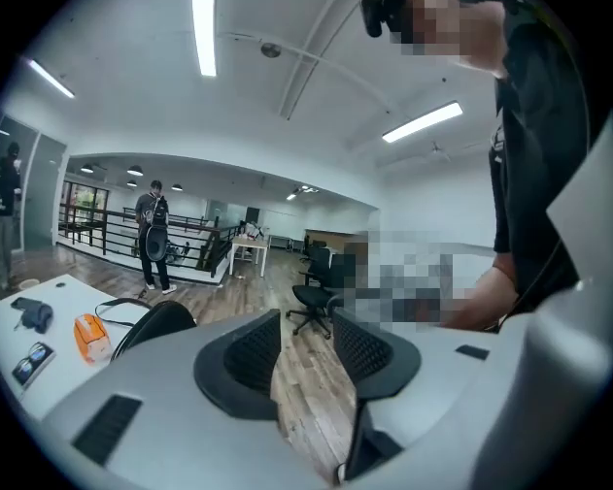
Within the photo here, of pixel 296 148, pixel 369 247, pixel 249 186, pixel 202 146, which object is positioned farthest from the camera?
pixel 249 186

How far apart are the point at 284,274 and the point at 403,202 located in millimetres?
3488

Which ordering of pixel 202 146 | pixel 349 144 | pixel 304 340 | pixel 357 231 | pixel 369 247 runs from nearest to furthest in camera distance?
pixel 304 340, pixel 202 146, pixel 349 144, pixel 369 247, pixel 357 231

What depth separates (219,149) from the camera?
79.44 inches

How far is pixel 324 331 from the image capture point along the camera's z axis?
68.30 inches

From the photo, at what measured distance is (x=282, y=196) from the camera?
19.829ft

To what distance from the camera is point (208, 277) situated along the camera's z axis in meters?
2.40

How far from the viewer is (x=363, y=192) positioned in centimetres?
321.0

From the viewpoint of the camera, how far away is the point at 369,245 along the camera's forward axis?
3855mm

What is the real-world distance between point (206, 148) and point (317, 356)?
3.40 meters

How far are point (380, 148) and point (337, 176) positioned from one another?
47.50 inches

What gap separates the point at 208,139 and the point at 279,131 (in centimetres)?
131.8

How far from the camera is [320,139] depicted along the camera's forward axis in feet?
8.72

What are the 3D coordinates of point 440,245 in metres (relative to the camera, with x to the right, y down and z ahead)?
(2.517, 0.040, 2.192)

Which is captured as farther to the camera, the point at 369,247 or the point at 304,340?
the point at 369,247

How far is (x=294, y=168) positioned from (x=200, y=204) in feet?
16.04

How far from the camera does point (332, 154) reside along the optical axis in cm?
281.5

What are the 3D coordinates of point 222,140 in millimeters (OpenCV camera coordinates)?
(-1471, -1840, 2011)

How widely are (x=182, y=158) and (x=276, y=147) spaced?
174.0cm

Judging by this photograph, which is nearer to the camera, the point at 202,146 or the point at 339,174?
the point at 202,146

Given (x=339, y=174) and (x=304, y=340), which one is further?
(x=339, y=174)

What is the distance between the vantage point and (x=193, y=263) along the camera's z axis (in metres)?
2.82

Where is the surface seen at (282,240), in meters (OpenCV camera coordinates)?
(-1.096, -0.218, 6.519)
